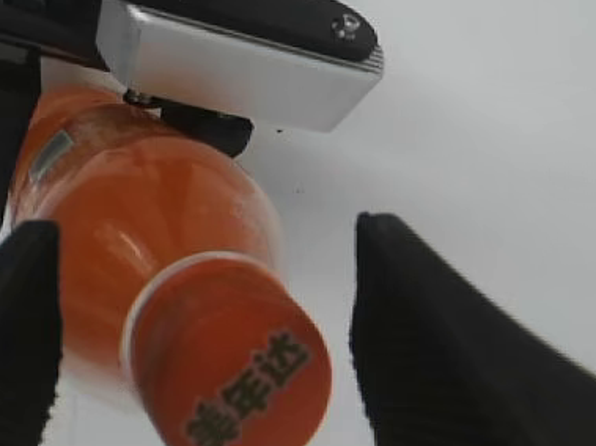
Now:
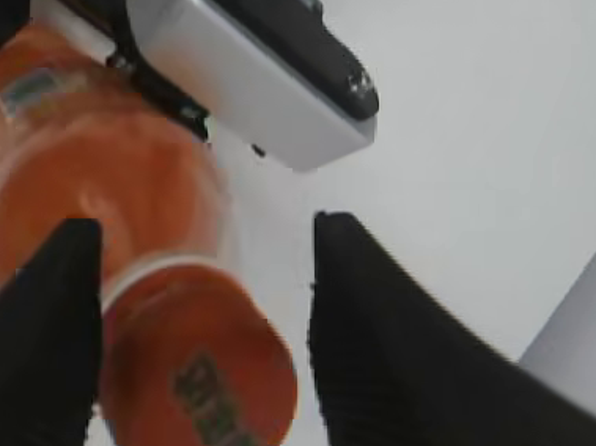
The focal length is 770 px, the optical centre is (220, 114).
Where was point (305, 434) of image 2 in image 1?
hidden
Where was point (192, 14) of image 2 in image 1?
[151, 32]
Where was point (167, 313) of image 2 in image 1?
[176, 319]
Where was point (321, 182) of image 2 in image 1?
[399, 130]
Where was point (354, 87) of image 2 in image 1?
[341, 32]
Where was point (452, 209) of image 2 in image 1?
[545, 105]
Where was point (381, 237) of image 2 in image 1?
[482, 160]
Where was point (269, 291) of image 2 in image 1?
hidden
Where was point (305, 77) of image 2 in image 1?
[287, 46]
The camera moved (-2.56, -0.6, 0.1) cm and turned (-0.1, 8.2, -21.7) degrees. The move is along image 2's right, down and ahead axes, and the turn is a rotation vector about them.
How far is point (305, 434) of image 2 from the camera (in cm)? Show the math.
Same point in image 1: hidden, so can't triangulate
Depth ≈ 41.1 cm
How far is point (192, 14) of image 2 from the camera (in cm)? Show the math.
Same point in image 1: (151, 32)
Lens distortion: small
Corrected for the turn = (151, 32) rotated by (0.1, -8.2, 21.7) degrees = (77, -12)
Parallax in x = 77 - 192 = -115 px
Pixels from centre = 77 - 220 = -143 px
Depth = (focal length × move right - pixels from centre × move ahead) / parallax = (770 × (-2.56) - (-143) × 0.1) / (-115) = (-1971.2 - (-14.3)) / (-115) = -1956.9 / (-115) = 17.0 cm
